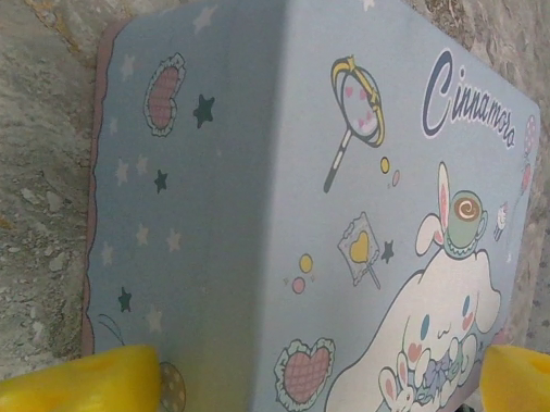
Robot, is the light blue Cinnamoroll tin box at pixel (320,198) under 2 centimetres from your finger tips? Write 1 for yes and 0 for no.

0

